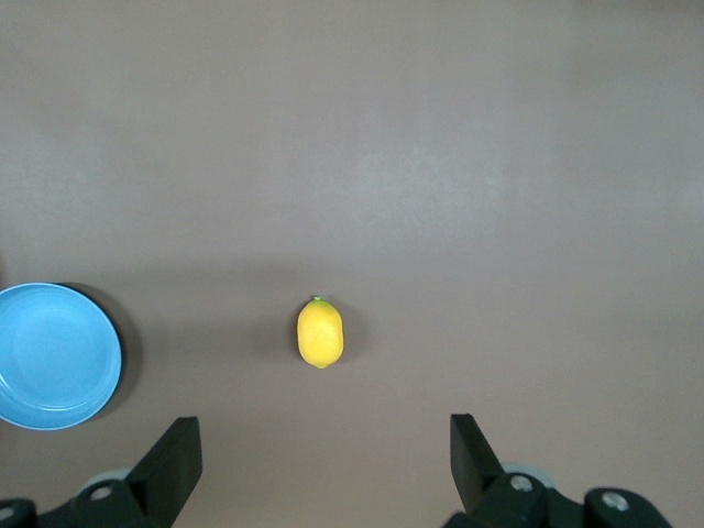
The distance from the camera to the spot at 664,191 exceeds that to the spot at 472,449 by 46.4 centimetres.
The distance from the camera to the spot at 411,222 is 57.8 centimetres.
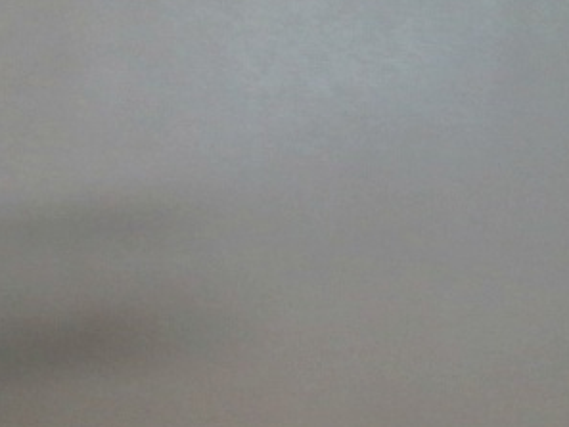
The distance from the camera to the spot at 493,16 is 59.1 centimetres.
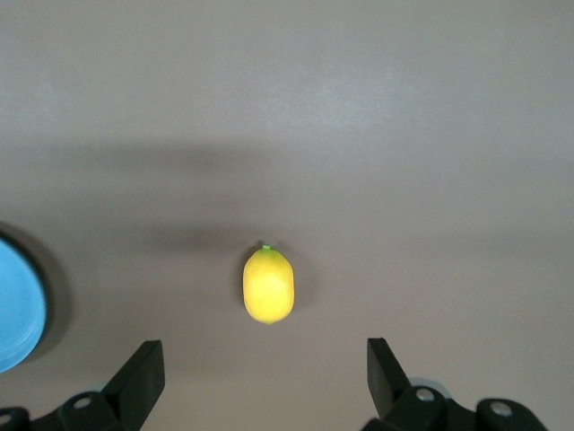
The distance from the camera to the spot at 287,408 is 47.7 centimetres.
